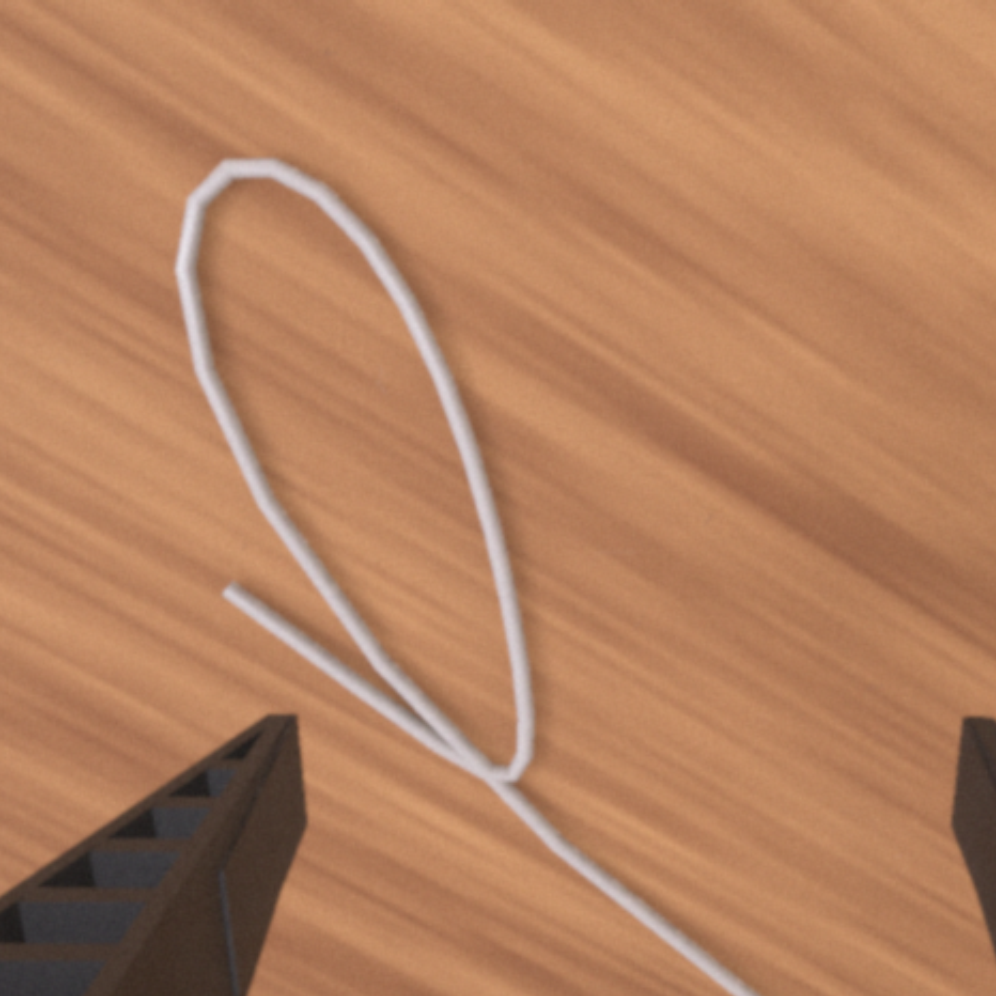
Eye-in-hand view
1. What is the two-direction offset between the gripper axis and the spot at pixel (7, 144) in centimeters?
9.5 cm to the left, 6.8 cm up
2. How far forward until the jaws are level with the spot at pixel (640, 565) in centimeters?
6.8 cm
3. With 5 cm more along my pointing direction, would I still be short of the spot at pixel (7, 144)?
Yep
